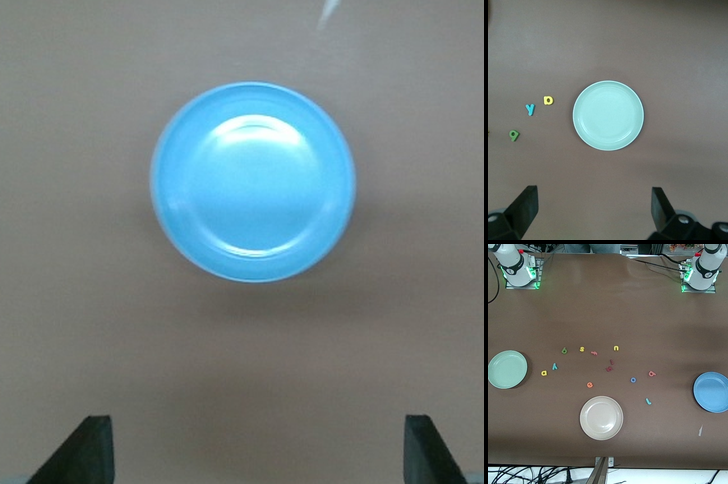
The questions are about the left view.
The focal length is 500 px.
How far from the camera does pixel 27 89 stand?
0.517 meters

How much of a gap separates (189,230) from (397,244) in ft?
0.718

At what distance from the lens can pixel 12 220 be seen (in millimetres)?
547

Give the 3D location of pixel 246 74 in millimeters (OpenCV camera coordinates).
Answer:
(5, -166, 493)

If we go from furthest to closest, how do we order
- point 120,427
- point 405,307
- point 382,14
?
point 120,427 > point 405,307 > point 382,14

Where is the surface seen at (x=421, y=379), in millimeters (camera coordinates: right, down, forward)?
(203, 156, 542)

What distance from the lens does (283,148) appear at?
1.639 feet

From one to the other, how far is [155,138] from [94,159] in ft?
0.221

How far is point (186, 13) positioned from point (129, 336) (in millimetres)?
343

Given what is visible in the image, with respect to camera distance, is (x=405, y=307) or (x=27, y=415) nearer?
(x=405, y=307)

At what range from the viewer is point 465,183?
19.41 inches

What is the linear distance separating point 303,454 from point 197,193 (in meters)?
0.325

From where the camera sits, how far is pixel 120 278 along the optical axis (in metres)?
0.549

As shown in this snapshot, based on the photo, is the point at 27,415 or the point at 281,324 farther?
the point at 27,415

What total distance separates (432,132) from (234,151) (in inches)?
7.97

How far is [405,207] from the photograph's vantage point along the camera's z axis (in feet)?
1.654

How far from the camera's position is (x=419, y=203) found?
502mm

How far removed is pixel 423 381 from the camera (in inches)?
21.32

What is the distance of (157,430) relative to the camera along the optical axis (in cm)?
58.4

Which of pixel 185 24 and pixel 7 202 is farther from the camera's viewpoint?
pixel 7 202

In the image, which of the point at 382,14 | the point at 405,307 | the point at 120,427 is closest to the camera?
the point at 382,14

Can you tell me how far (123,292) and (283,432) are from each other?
0.794 ft

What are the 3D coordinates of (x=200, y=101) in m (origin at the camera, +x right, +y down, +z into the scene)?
(-0.040, -0.136, 0.484)
